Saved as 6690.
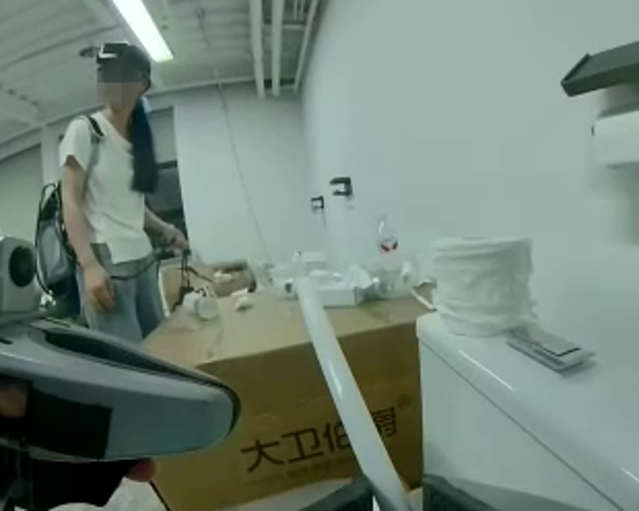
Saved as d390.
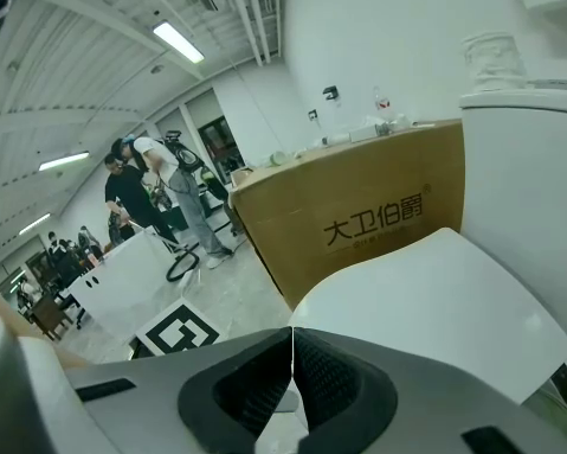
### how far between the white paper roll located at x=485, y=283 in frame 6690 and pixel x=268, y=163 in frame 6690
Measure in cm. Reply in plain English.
My estimate is 376 centimetres.

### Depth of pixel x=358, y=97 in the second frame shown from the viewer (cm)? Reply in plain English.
Estimated at 109 centimetres.

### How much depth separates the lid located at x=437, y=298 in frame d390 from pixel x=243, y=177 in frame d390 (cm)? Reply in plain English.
By about 253 centimetres.

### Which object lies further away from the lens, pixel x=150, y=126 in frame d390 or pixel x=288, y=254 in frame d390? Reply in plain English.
Farther: pixel x=150, y=126 in frame d390

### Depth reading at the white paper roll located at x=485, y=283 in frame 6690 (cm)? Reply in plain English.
28 centimetres.

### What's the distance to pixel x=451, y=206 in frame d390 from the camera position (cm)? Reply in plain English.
The depth is 47 centimetres.

